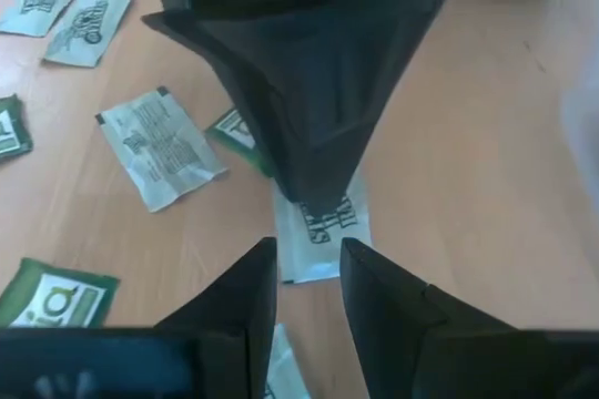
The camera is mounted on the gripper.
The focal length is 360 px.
I'm trying to tell which is farther from the camera, the white packet at 163,151 or the green packet at 54,297.
the white packet
Does the white packet at 163,151 surpass 1 centimeter in width? True or false?
true
If I drew a straight line from the green packet at 54,297 to the white packet at 163,151, how long would it be (cm)? A rough figure will do.
7 centimeters
